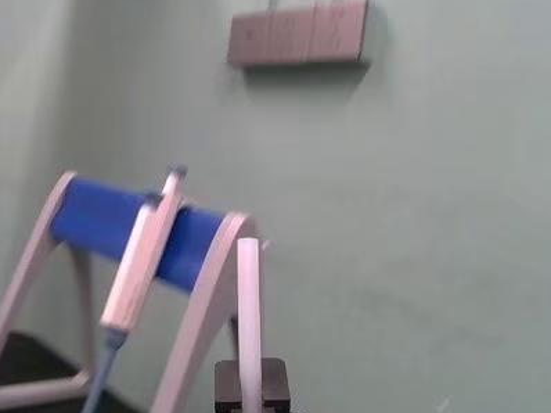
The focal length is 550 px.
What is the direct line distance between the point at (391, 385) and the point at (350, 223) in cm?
22.3 centimetres

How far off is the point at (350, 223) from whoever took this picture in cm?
80.2 centimetres

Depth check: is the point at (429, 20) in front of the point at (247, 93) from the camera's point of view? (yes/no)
yes

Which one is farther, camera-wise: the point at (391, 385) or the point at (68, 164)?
the point at (68, 164)

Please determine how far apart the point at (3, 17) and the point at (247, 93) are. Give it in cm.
116.5 centimetres

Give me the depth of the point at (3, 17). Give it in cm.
164.9 centimetres

